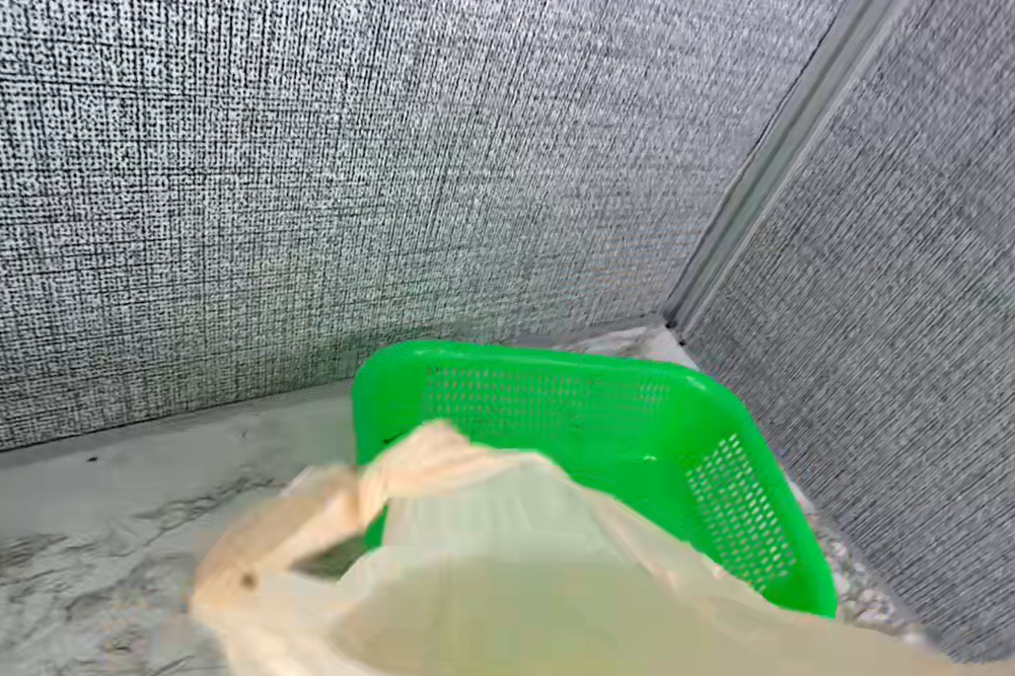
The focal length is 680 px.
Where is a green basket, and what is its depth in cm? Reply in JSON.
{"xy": [639, 428], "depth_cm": 66.8}
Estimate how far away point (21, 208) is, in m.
0.408
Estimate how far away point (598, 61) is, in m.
0.558
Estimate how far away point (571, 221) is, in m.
0.686
